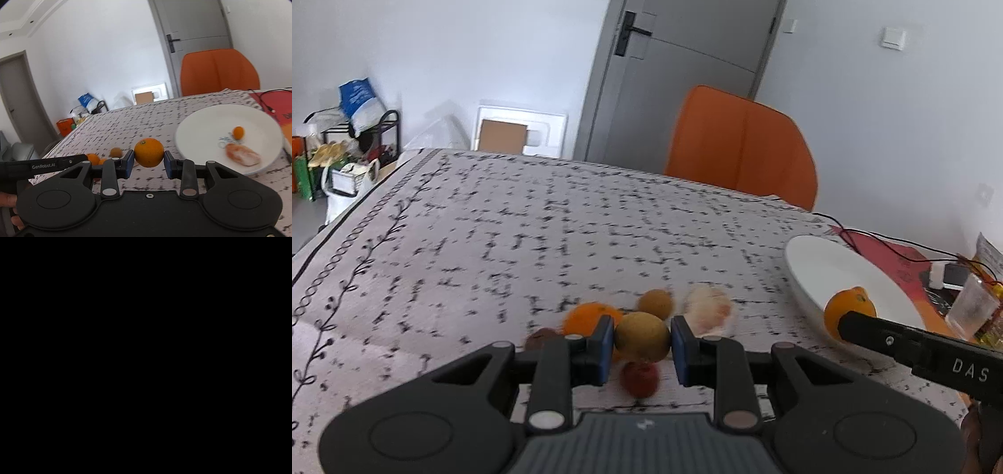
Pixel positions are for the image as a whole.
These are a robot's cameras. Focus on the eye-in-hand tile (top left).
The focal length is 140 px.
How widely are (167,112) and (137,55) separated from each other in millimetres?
1423

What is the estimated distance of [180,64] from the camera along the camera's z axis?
152.1 centimetres

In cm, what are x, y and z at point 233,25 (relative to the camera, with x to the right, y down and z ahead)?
(92.8, -106.4, 102.4)

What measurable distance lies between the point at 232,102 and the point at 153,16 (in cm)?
152.3

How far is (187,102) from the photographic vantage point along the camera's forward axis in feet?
1.45

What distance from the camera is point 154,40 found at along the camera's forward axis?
1.44 meters

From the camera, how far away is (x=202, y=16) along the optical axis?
1.17m

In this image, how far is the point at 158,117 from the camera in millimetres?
406

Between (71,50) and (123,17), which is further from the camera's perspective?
(71,50)

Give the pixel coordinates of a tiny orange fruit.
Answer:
(238, 132)

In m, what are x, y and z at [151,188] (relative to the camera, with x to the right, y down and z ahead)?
(0.002, 0.106, 0.195)

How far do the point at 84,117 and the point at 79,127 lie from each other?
1.75m

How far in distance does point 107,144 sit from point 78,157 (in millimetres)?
160

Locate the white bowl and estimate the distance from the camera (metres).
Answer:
(201, 124), 0.279 metres

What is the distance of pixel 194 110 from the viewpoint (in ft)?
1.23

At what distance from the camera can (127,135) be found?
35.0 centimetres

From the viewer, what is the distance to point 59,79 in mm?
1918

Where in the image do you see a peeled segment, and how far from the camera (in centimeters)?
(243, 156), 16.6 centimeters

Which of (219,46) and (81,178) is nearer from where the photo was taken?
(81,178)

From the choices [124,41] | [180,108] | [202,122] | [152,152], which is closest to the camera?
[152,152]
